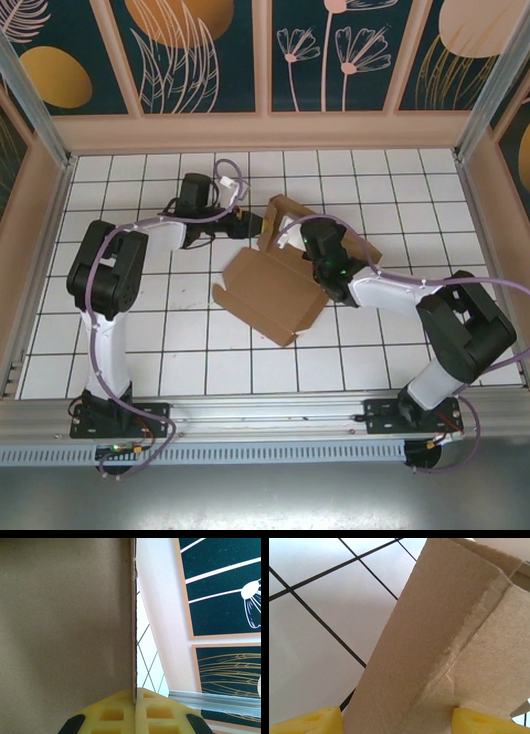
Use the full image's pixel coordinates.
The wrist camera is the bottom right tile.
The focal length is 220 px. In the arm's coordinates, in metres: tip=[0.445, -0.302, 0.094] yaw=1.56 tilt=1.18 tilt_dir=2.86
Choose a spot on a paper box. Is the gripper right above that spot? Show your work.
Paper box: pixel (439, 641)
Where the gripper would land: (396, 718)
Error right in the picture ≈ -0.004 m
Error up in the picture ≈ 0.017 m
Picture right, in the arm's axes = (cos(yaw), sin(yaw)) = (cos(1.56), sin(1.56)) = (0.011, 1.000)
Picture up, in the arm's axes = (-sin(yaw), cos(yaw)) = (-1.000, 0.011)
Move = error right × picture right + error up × picture up = -0.004 × (0.011, 1.000) + 0.017 × (-1.000, 0.011) = (-0.017, -0.004) m
Target = tip + move = (0.445, -0.302) + (-0.017, -0.004) = (0.428, -0.306) m
Length of the move = √((-0.017)² + (-0.004)²) = 0.017 m
Lined up (within 0.02 m)? 0.017 < 0.02, so yes
